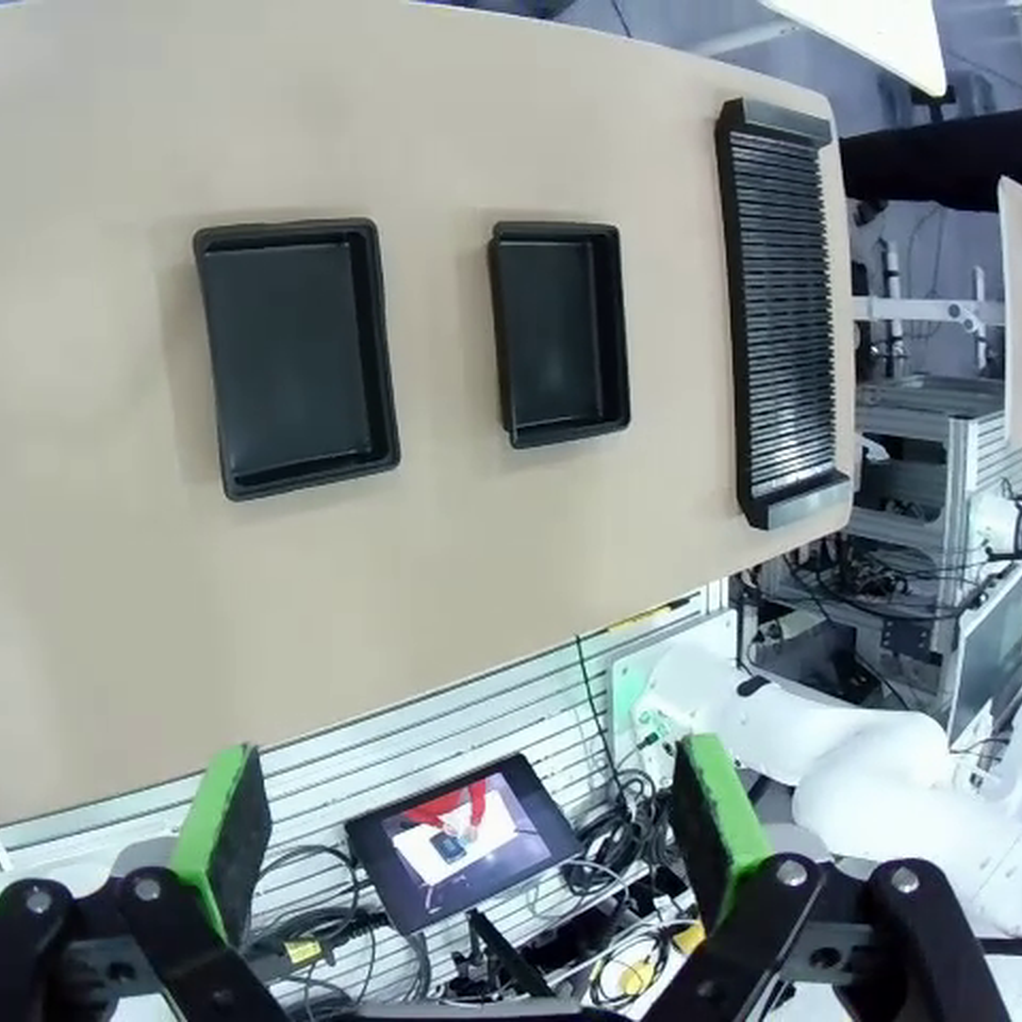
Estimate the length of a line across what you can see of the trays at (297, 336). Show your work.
True size ≈ 19.1 cm
Edges: (284, 225), (315, 485)
Size in the image = √((315 − 284)² + (485 − 225)²) = 262 px
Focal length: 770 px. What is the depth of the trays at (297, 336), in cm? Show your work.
Depth = focal length × true size / size in the image = 770 × 19.1 / 262 = 56.1 cm
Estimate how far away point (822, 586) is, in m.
2.074
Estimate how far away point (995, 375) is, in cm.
296.1
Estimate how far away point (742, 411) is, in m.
0.819
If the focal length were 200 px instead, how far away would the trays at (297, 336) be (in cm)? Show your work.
Depth = focal length × true size / size in the image = 200 × 19.1 / 262 = 14.6 cm
